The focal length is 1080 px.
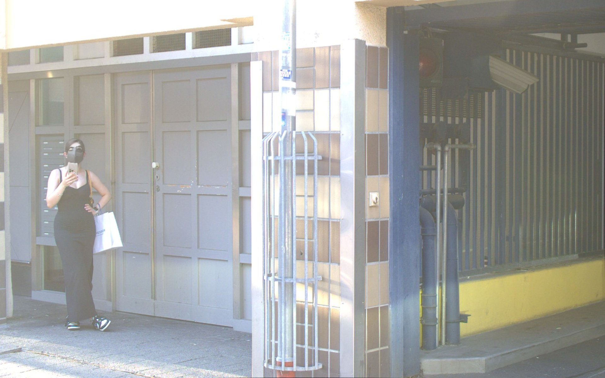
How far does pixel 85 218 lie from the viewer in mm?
8779

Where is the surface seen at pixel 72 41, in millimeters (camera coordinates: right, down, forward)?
(-1715, -1077, 8118)

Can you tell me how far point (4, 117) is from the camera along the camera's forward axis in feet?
29.5

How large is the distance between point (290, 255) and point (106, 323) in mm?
3013

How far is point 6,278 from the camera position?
9063mm

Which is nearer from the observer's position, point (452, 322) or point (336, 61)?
point (336, 61)

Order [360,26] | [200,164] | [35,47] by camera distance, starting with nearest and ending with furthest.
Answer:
[360,26] < [35,47] < [200,164]

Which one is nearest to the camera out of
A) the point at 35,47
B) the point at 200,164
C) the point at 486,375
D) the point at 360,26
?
the point at 360,26

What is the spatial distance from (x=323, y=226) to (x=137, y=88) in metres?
3.85

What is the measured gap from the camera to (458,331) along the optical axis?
23.7ft

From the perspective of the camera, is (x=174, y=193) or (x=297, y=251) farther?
(x=174, y=193)

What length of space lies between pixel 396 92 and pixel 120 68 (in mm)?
4048

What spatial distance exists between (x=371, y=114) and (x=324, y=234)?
748 mm

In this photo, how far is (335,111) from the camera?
20.5ft

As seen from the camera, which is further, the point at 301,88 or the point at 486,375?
the point at 486,375

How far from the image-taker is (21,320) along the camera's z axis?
9390 mm

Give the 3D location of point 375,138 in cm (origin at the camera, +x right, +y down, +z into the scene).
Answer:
(43, -27, 623)

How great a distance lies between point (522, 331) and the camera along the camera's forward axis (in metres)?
8.11

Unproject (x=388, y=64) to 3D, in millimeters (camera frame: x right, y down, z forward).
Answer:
(509, -698, 6276)

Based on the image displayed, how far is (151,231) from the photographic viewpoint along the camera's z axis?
9553 mm

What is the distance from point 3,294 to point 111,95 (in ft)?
6.78

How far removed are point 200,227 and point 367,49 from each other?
3409mm

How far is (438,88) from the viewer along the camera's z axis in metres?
7.06
